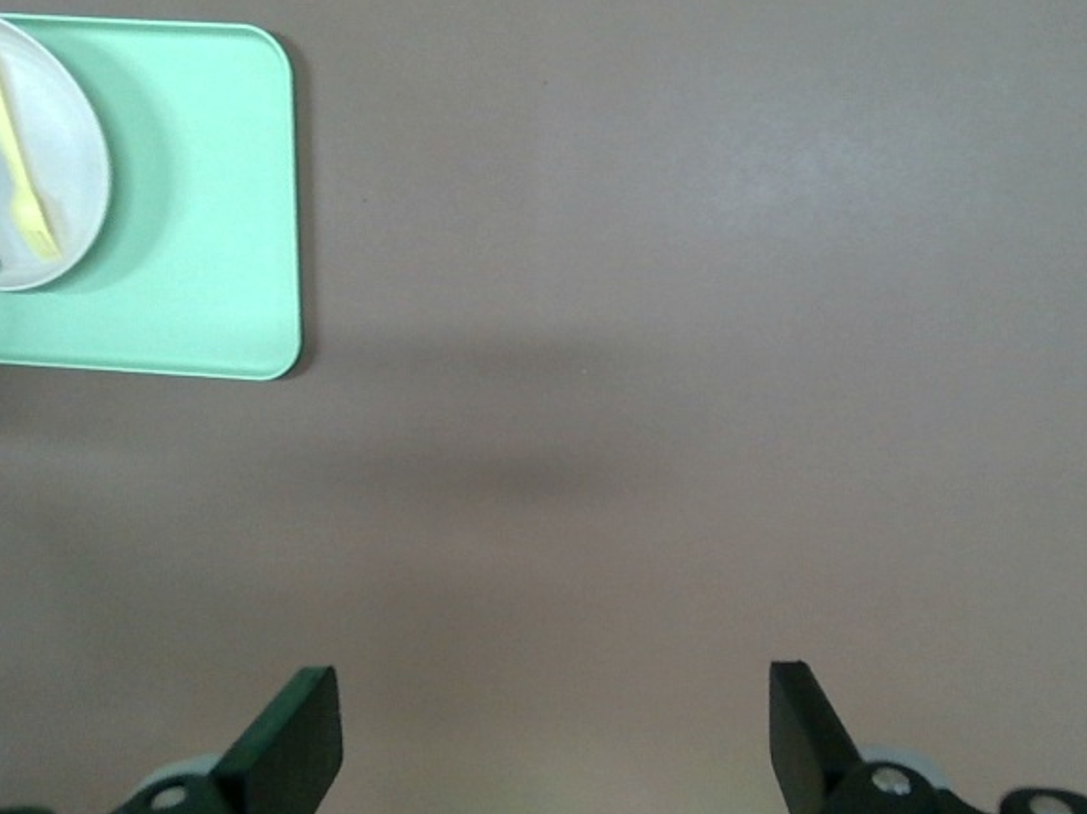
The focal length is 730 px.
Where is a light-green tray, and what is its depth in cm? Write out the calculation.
Pixel: (186, 288)
Endpoints: (145, 370), (159, 23)
Apparent size = sqrt((159 - 145)^2 + (370 - 23)^2) = 347 px
True size ≈ 26.7 cm
Depth = focal length * true size / apparent size = 730 * 26.7 / 347 = 56.2 cm
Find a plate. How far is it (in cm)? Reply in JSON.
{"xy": [63, 142], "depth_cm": 56.2}
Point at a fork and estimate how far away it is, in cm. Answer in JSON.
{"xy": [25, 203], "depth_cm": 57.3}
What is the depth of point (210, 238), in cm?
57.3
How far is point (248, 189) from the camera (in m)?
0.56
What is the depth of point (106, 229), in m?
0.58
